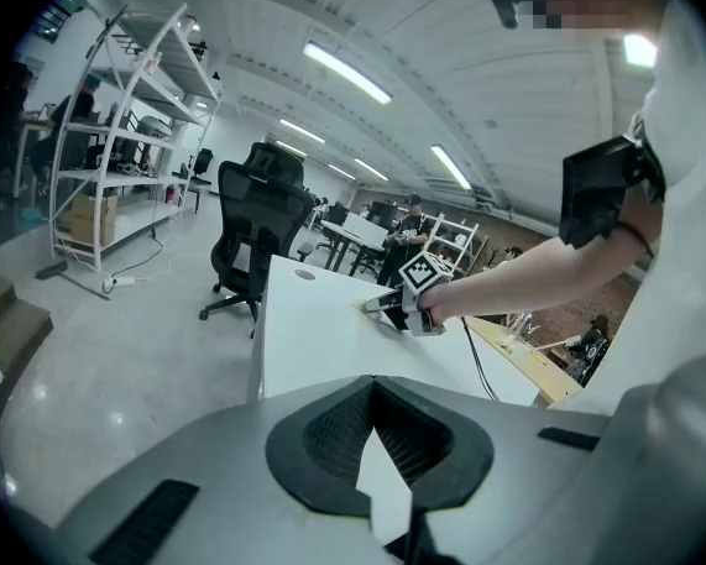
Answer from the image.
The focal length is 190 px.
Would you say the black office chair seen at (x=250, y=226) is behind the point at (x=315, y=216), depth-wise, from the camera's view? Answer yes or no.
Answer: no
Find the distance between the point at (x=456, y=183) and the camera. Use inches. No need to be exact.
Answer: Depth: 143 in.
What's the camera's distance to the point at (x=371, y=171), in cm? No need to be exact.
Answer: The point at (x=371, y=171) sits about 509 cm away.
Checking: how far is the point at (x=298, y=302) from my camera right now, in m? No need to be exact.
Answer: Around 0.36 m.
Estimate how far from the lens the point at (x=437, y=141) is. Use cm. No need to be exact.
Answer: 269 cm.
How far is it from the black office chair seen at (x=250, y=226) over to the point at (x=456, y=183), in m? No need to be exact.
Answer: Somewhere around 4.46 m.
